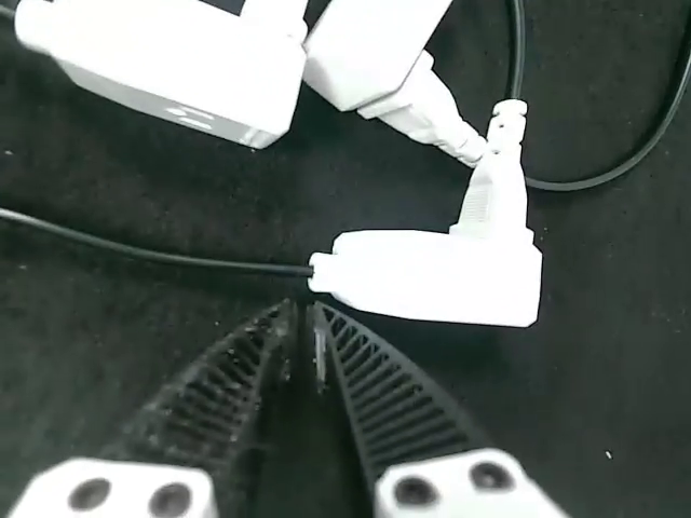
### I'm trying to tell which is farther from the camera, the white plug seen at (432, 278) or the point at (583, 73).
The point at (583, 73).

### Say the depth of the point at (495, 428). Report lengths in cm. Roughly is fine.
~15 cm.

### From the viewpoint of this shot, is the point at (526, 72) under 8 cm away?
No.

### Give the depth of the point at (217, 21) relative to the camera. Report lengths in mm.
~98 mm.

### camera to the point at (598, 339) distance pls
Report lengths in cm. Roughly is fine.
~16 cm.

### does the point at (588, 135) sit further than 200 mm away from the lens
No.

